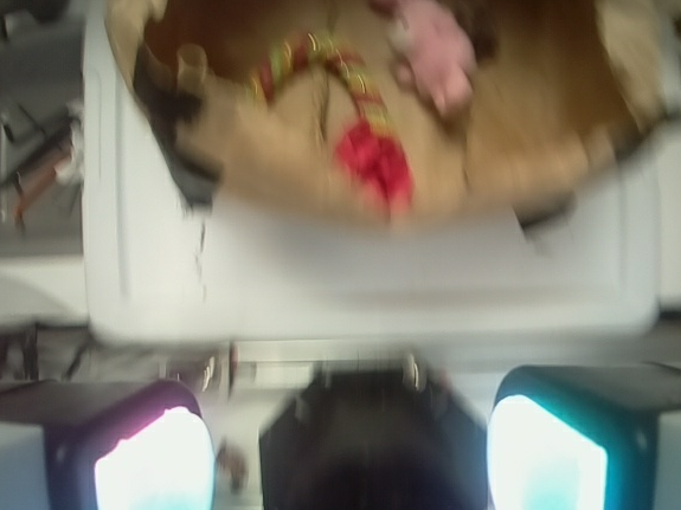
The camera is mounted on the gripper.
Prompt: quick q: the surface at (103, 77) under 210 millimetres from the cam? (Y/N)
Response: N

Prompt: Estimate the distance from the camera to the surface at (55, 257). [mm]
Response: Estimated at 259 millimetres.

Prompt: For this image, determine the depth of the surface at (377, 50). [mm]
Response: It's about 263 millimetres away.

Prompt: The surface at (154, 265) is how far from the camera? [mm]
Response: I'd estimate 262 millimetres.

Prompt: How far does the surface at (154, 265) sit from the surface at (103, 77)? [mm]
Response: I'd say 141 millimetres.

